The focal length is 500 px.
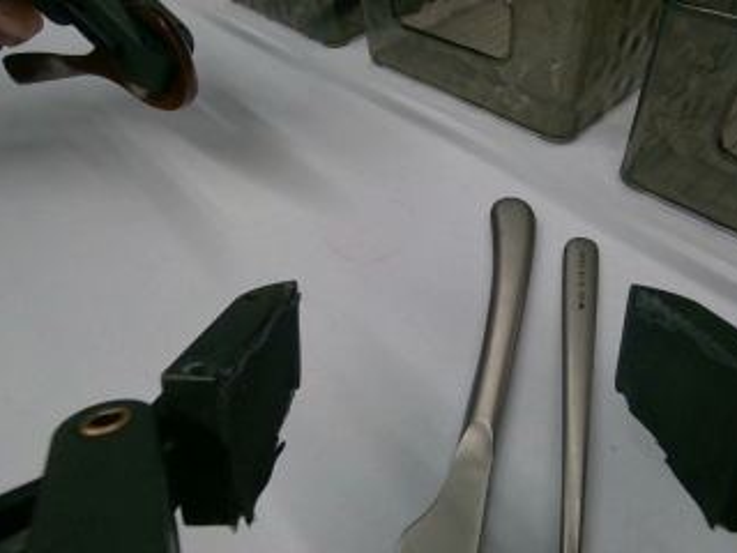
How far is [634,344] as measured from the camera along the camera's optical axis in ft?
0.298

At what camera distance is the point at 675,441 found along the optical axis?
0.078 metres

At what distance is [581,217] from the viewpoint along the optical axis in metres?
0.203

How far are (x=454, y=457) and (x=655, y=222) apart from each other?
0.128 m

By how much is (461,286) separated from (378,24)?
0.604 feet

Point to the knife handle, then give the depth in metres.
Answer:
[503,312], 0.176 metres

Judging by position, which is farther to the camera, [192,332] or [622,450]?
[192,332]

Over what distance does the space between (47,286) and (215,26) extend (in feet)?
0.852

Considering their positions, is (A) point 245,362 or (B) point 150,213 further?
(B) point 150,213

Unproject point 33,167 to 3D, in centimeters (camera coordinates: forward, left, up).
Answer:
(29.6, 18.7, 6.2)

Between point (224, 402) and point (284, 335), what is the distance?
2.3cm

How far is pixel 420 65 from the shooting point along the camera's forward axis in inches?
11.13

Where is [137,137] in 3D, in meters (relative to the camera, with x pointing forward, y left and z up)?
(0.301, 0.133, 0.081)

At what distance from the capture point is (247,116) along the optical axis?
0.978ft

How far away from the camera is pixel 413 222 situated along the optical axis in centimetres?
21.7

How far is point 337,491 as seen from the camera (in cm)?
14.7

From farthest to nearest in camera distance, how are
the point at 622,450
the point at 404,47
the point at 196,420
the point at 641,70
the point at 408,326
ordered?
1. the point at 404,47
2. the point at 641,70
3. the point at 408,326
4. the point at 622,450
5. the point at 196,420

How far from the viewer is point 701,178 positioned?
0.599 ft
